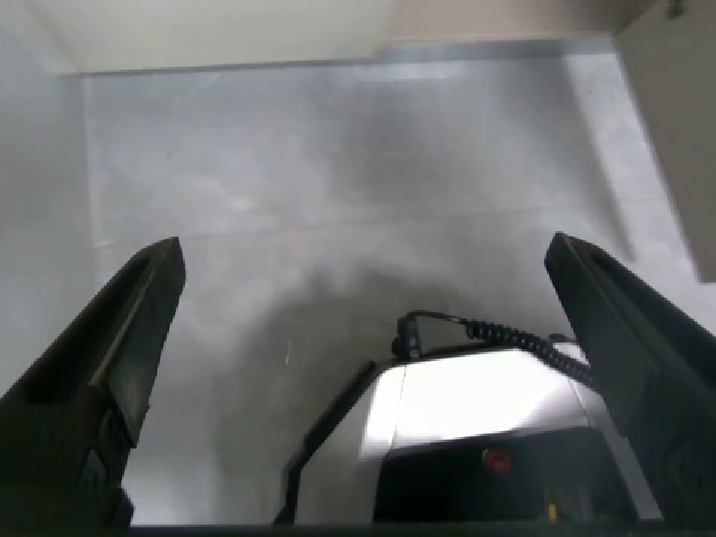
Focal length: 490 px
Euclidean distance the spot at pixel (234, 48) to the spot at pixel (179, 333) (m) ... 0.418
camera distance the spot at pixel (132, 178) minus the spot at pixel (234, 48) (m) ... 0.154
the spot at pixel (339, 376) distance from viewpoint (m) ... 0.787
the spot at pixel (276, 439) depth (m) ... 0.772
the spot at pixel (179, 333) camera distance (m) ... 0.741
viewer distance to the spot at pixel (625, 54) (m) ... 0.778
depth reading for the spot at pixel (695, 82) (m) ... 0.684
